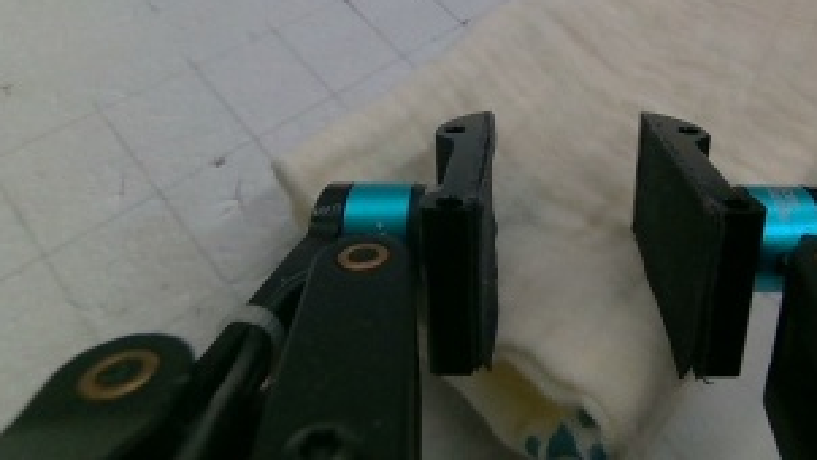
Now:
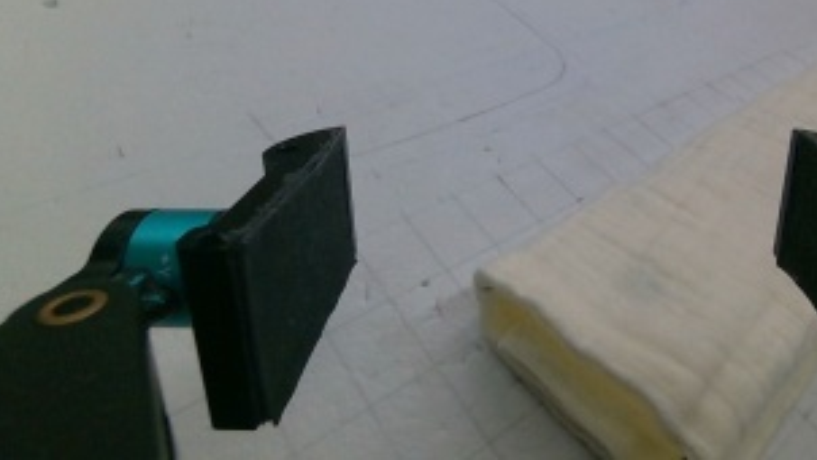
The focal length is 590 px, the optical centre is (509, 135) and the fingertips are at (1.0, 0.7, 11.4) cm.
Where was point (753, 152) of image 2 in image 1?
out of view
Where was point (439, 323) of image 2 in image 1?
[239, 218]
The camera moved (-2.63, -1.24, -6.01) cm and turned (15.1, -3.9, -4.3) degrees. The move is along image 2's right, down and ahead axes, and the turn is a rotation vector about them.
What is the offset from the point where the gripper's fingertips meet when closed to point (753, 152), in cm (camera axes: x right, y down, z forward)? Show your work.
Match in image 1: out of view, so can't triangulate
Depth ≈ 21.7 cm
Right of the camera = (x - centre x) × depth / focal length = (753 - 509) × 21.7 / 590 = 9.0 cm
Down from the camera = (y - centre y) × depth / focal length = (152 - 135) × 21.7 / 590 = 0.6 cm
Offset = (right, down, depth) - fingertips = (9.0, 0.6, 21.7) - (1.0, 0.7, 11.4) = (8.0, -0.1, 10.3) cm
Would the fingertips close on that exact spot? no
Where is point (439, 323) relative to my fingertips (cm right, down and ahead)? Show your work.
Match in image 1: (239, 218)
Lens distortion: small
With the camera's turn undone = (239, 218) rotated by (-15.1, 3.9, 4.3) degrees = (258, 361)
Disparity in x = 258 - 439 = -181 px
Pixels from centre = 258 - 509 = -251 px
Depth = (focal length × move right - pixels from centre × move ahead) / disparity = (590 × (-2.63) - (-251) × (-6.01)) / (-181) = (-1551.7 - 1508.51) / (-181) = -3060.21 / (-181) = 16.9 cm
Right of the camera = (x - centre x) × depth / focal length = (439 - 509) × 16.9 / 590 = -2.0 cm
Down from the camera = (y - centre y) × depth / focal length = (323 - 135) × 16.9 / 590 = 5.4 cm
Offset = (right, down, depth) - fingertips = (-2.0, 5.4, 16.9) - (1.0, 0.7, 11.4) = (-3.0, 4.7, 5.5) cm
Would the fingertips close on that exact spot? no
